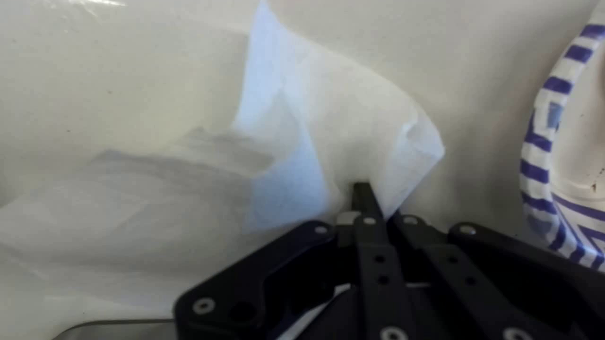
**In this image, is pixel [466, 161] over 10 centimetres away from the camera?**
yes

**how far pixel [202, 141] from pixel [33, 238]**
approx. 8.9 centimetres

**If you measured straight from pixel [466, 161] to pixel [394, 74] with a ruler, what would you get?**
approx. 5.9 centimetres

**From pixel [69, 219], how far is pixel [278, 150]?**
approx. 10.0 centimetres

